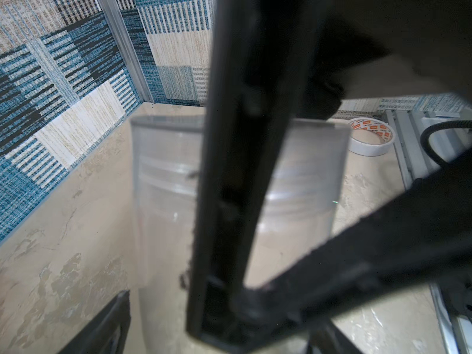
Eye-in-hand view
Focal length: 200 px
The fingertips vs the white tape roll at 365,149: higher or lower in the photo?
lower
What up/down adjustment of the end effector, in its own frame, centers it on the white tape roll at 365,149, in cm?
down 4.6 cm
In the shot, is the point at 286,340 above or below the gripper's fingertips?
below
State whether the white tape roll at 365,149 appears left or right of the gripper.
right
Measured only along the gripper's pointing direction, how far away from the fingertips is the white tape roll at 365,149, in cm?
roughly 29.0 cm
